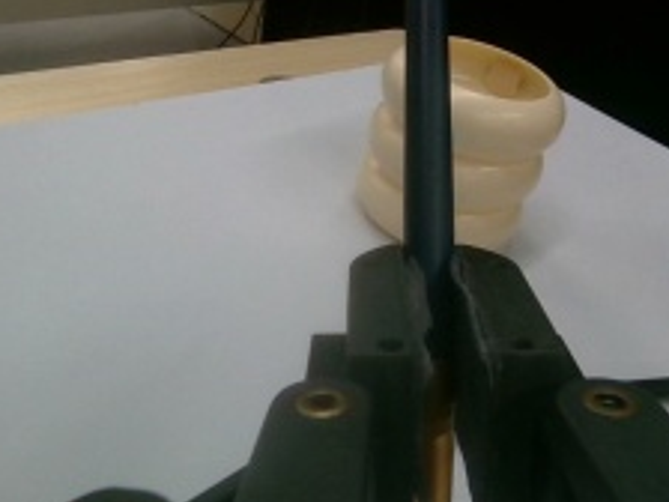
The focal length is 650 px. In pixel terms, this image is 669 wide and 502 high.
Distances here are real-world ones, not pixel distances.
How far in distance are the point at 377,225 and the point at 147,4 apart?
1.433m

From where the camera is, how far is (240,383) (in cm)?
27.1

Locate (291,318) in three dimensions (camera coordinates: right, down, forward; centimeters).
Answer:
(-2.0, 3.2, 30.8)

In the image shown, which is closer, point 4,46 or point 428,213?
point 428,213

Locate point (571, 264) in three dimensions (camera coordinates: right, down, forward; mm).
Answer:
(147, 8, 393)

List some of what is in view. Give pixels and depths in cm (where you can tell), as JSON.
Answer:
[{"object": "slim dark stick", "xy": [425, 82], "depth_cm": 9.3}, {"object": "cream ribbed holder", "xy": [467, 150]}]

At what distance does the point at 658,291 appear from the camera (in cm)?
38.9

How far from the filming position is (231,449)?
0.246 metres

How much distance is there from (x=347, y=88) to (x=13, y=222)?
0.953 feet

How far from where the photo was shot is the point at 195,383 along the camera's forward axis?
0.875ft

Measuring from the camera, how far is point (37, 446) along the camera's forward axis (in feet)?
0.760

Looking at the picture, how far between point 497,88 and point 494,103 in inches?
3.00

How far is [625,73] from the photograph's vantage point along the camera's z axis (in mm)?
953

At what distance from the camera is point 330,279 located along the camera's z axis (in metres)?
0.336

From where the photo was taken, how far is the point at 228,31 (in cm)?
209.6

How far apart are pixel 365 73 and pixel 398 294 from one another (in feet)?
1.666

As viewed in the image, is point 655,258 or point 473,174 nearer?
point 473,174

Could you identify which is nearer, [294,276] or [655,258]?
[294,276]
